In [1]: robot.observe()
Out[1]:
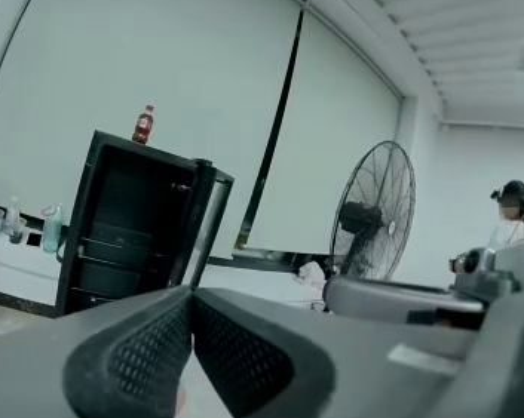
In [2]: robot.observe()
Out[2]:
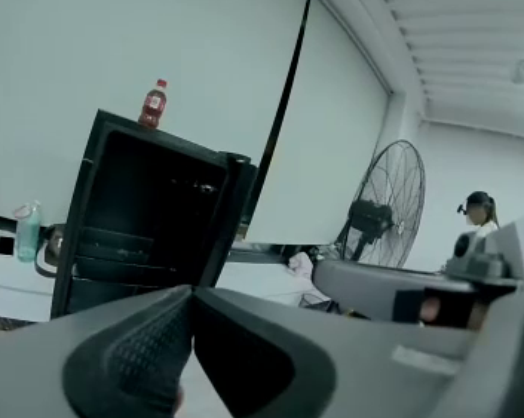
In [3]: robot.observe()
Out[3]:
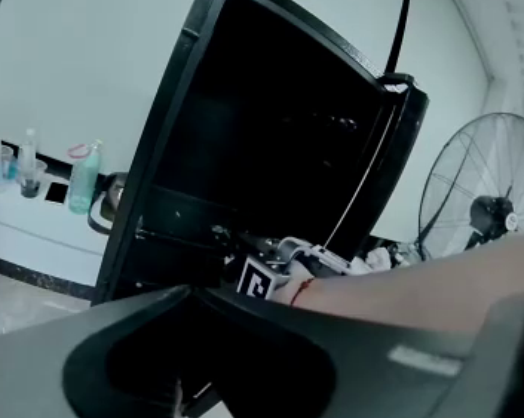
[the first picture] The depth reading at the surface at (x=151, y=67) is 98.6cm.
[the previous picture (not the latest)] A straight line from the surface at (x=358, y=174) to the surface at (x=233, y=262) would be 170.6cm long.
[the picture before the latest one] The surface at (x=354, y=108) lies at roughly 211.7cm from the camera.
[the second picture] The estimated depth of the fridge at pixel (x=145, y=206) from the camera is 74.6cm.
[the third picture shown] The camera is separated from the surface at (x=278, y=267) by 28.3cm.
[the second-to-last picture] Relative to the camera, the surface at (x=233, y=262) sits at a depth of 173.3cm.
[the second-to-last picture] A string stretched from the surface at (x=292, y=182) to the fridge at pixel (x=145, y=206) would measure 117.9cm.
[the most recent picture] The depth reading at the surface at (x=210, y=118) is 53.5cm.
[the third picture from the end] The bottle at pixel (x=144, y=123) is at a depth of 70.3cm.
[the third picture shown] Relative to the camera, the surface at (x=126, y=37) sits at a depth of 52.7cm.
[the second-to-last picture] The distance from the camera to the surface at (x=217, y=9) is 92.2cm.
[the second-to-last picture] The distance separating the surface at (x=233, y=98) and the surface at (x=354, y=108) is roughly 146.6cm.
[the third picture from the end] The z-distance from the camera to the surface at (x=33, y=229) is 83.7cm.
